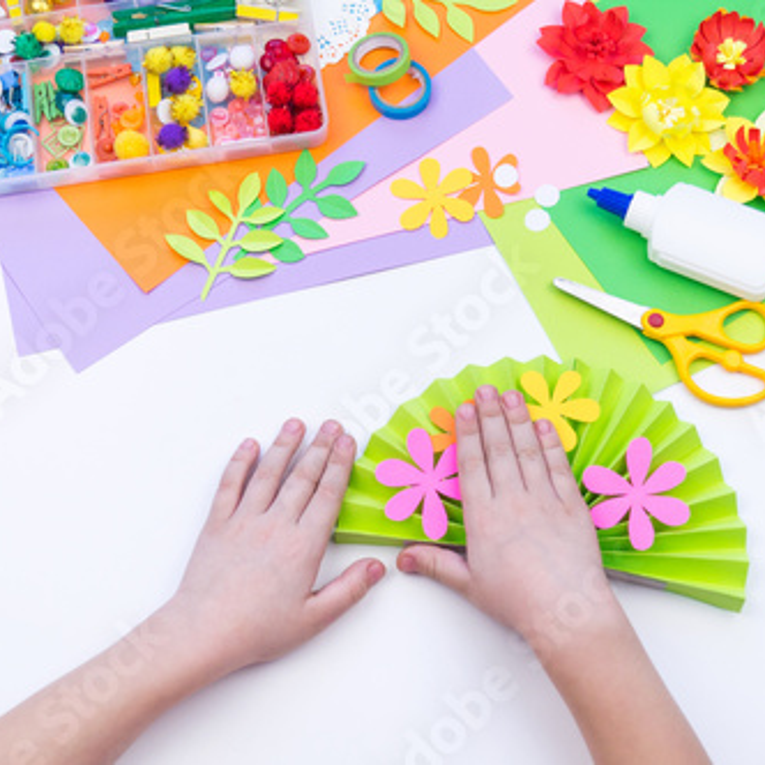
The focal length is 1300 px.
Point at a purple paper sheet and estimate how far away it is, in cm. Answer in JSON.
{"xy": [118, 309], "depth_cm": 72.3}
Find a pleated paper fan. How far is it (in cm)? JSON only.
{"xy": [600, 445], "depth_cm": 67.5}
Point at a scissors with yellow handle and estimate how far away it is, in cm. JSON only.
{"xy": [690, 330], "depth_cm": 70.2}
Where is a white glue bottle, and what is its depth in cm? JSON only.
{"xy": [706, 236], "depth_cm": 70.2}
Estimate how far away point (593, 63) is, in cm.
75.6
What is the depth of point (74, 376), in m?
0.713
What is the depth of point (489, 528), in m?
0.655
